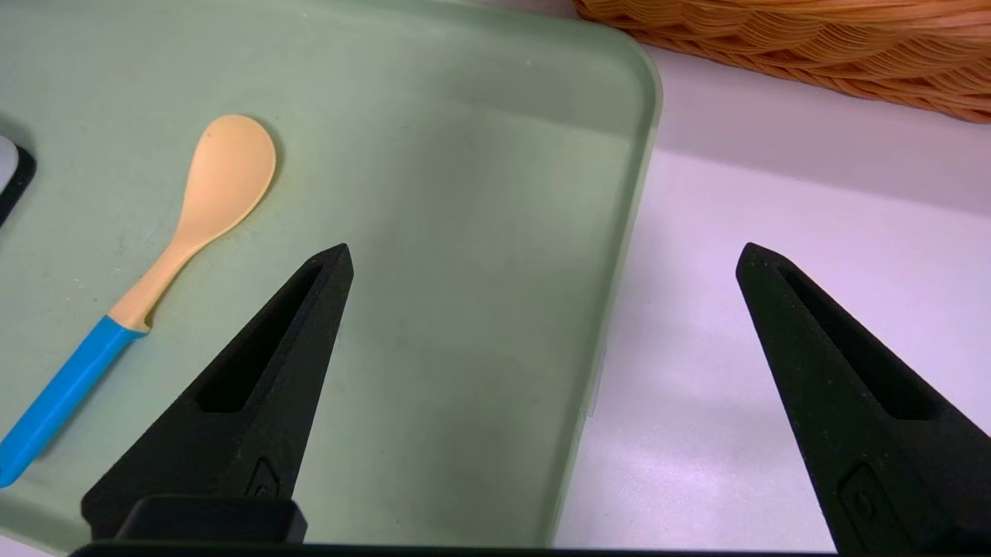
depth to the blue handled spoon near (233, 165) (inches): 8.8
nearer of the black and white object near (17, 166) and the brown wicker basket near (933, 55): brown wicker basket
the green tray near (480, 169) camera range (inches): 8.7
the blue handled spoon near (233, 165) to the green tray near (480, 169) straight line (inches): 4.3
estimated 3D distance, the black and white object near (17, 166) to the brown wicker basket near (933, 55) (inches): 14.8
